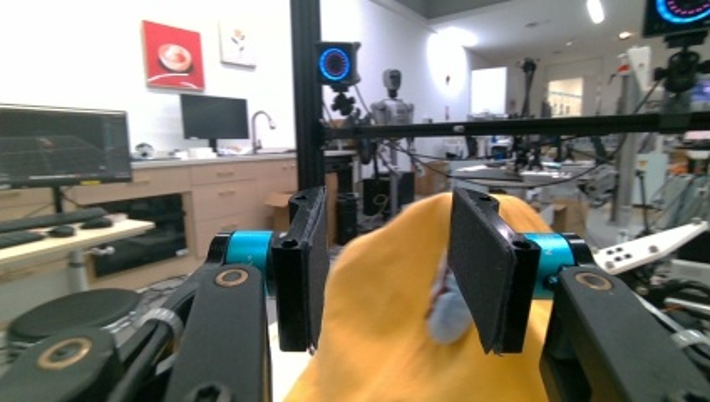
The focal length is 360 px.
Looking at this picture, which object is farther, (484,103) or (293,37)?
(484,103)

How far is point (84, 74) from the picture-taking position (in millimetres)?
2601

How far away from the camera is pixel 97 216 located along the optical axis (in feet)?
5.019

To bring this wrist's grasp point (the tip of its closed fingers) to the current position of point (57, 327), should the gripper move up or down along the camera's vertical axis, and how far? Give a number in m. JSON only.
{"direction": "down", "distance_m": 0.334}

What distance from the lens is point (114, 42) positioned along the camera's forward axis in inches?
108.09

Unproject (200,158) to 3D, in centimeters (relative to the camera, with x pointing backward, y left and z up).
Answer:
(-278.7, 119.3, 32.8)

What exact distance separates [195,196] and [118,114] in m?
1.145

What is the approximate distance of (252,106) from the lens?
145.77 inches

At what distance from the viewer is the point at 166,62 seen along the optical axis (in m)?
3.066

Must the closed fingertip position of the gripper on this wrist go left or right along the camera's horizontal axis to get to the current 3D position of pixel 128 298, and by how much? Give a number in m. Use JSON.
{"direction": "left", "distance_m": 0.738}

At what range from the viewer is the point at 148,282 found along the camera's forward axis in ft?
8.309

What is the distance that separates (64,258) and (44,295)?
0.537 feet

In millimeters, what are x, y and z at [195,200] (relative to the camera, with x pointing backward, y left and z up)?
(-2733, 1207, 6)

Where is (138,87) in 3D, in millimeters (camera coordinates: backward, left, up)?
(-2889, 1738, 905)

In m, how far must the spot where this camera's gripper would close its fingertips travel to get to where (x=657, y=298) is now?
0.262

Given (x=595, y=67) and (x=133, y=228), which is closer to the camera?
(x=133, y=228)

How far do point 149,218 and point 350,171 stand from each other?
7.179 feet

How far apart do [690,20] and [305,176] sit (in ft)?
3.521

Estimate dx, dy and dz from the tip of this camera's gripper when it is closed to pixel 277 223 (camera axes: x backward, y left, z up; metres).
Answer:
(-3.111, 0.702, -0.193)

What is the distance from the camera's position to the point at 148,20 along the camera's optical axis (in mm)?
2942

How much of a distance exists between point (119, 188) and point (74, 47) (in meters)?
1.130

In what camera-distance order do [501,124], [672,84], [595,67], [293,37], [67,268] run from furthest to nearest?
[595,67] → [67,268] → [293,37] → [501,124] → [672,84]

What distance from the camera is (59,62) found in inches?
97.69

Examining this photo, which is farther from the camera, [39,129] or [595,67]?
[595,67]

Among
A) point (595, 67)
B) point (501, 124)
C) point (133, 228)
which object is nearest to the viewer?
point (501, 124)

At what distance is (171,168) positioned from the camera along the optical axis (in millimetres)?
2588

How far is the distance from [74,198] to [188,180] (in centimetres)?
71.4
